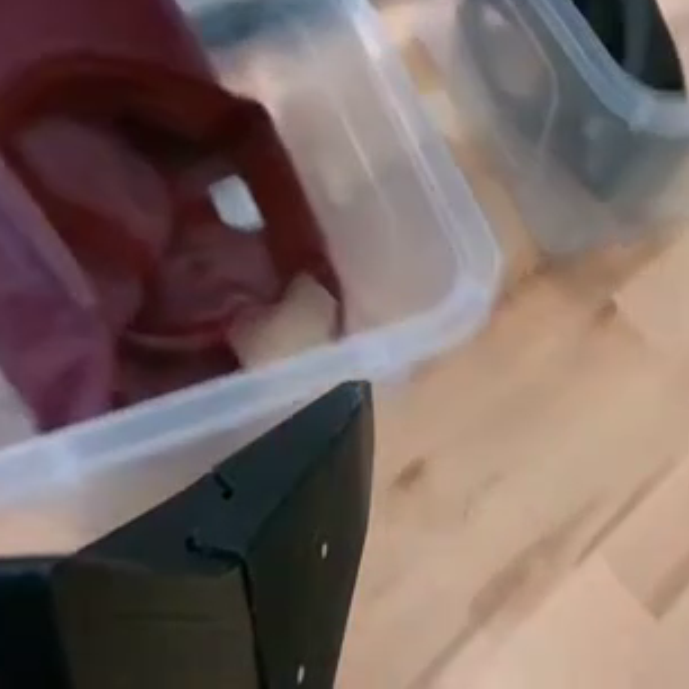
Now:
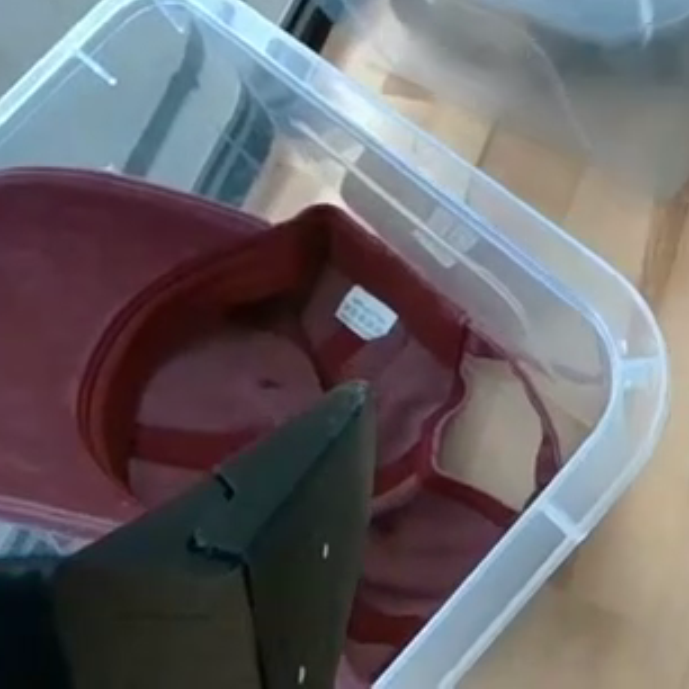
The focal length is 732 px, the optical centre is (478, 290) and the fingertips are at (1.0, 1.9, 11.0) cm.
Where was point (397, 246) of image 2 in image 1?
[304, 168]
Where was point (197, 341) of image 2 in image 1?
[89, 120]
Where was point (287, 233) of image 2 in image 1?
[223, 101]
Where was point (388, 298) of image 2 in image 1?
[262, 204]
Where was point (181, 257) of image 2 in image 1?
[141, 51]
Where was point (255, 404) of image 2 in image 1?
[117, 204]
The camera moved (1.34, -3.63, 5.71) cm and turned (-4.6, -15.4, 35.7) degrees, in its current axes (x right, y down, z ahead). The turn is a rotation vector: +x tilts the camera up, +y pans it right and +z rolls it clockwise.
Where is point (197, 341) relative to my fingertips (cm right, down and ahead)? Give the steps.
In image 1: (89, 120)
Lens distortion: small
With the camera's turn undone = (89, 120) rotated by (4.6, 15.4, -35.7) degrees = (263, 262)
Disparity in y = 262 - 341 = -79 px
Pixels from centre = 262 - 290 = -28 px
Depth = (focal length * move down - pixels from centre * move ahead) / disparity = (732 * (-3.63) - (-28) * 5.71) / (-79) = (-2657.16 - (-159.88)) / (-79) = -2497.28 / (-79) = 31.6 cm
Right of the camera = (x - centre x) * depth / focal length = (197 - 478) * 31.6 / 732 = -12.1 cm
Down from the camera = (y - centre y) * depth / focal length = (341 - 290) * 31.6 / 732 = 2.2 cm
From the fingertips = (right, down, depth) - fingertips = (-12.1, 2.2, 31.6) - (1.0, 1.9, 11.0) = (-13.1, 0.3, 20.6) cm
Between the fingers? no
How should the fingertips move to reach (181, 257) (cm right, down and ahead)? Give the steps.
In image 1: (141, 51)
Lens distortion: small
With the camera's turn undone = (141, 51) rotated by (4.6, 15.4, -35.7) degrees = (259, 183)
Disparity in x = 259 - 181 = 78 px
Pixels from centre = 259 - 478 = -219 px
Depth = (focal length * move right - pixels from centre * move ahead) / disparity = (732 * 1.34 - (-219) * 5.71) / 78 = (980.88 - (-1250.49)) / 78 = 2231.37 / 78 = 28.6 cm
Right of the camera = (x - centre x) * depth / focal length = (181 - 478) * 28.6 / 732 = -11.6 cm
Down from the camera = (y - centre y) * depth / focal length = (257 - 290) * 28.6 / 732 = -1.3 cm
From the fingertips = (right, down, depth) - fingertips = (-11.6, -1.3, 28.6) - (1.0, 1.9, 11.0) = (-12.6, -3.2, 17.6) cm
Between the fingers? no
